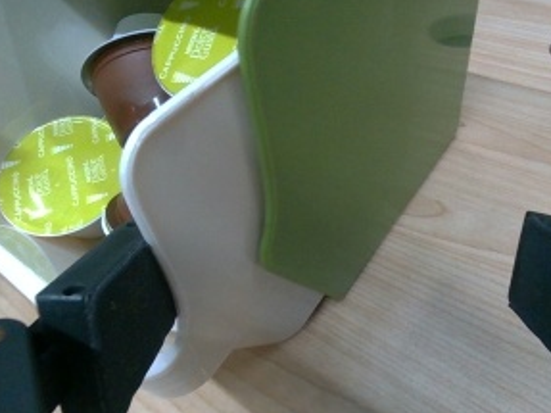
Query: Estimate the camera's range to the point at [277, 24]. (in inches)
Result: roughly 3.1 inches
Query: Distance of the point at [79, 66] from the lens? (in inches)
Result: roughly 7.0 inches
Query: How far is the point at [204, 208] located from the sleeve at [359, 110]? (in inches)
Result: roughly 2.4 inches
